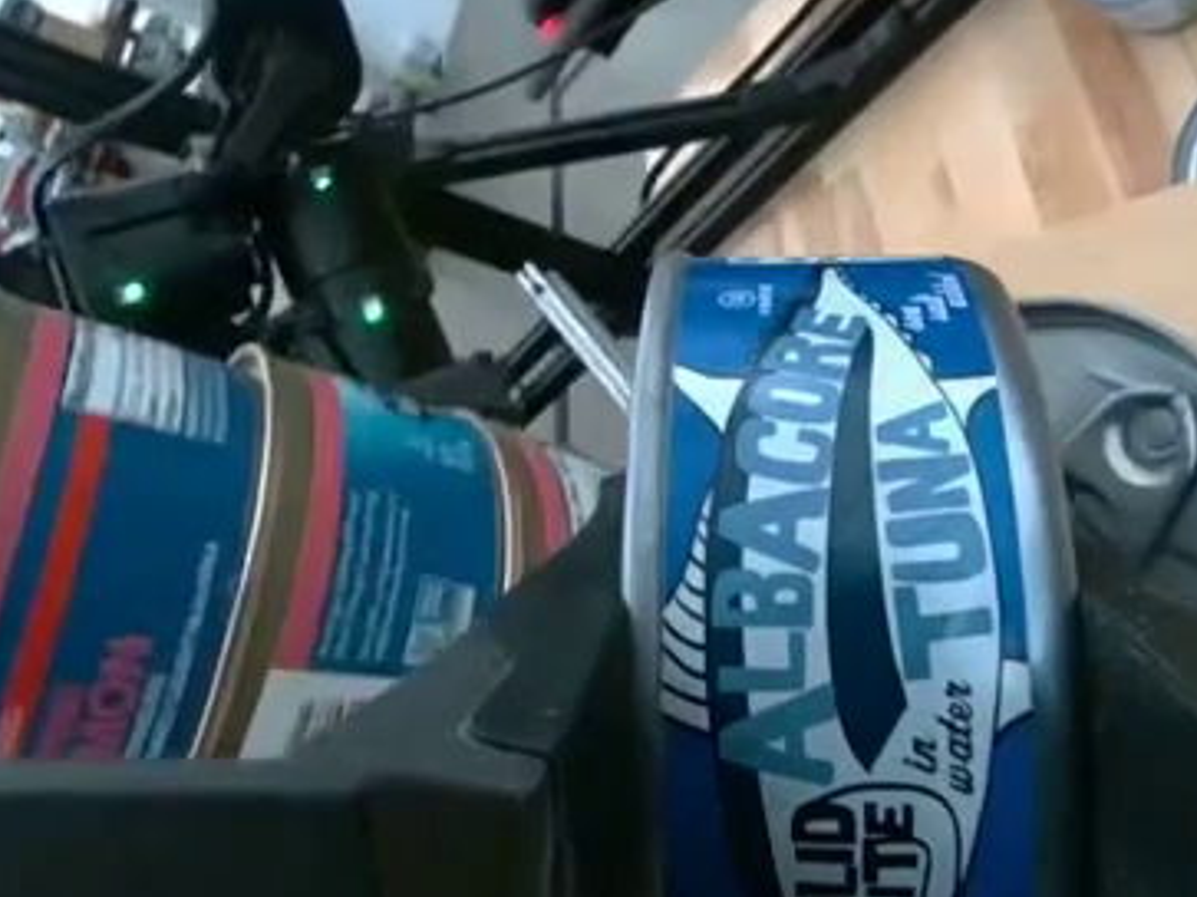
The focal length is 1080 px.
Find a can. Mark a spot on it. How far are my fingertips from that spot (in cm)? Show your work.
Where the fingertips would meet: pixel (827, 542), depth: about 10.9 cm
Can: pixel (849, 552), depth: about 8.5 cm
Forward = object depth - fingertip depth = 8.5 - 10.9 = -2.4 cm
Right of the fingertips: about -0.1 cm
Down from the fingertips: about -0.3 cm
Straight-line distance = sqrt(forward^2 + right^2 + down^2) = sqrt((-2.4)^2 + (-0.1)^2 + (-0.3)^2) = 2.4 cm
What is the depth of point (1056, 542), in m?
0.088
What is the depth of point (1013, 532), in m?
0.086
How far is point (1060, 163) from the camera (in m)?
0.522
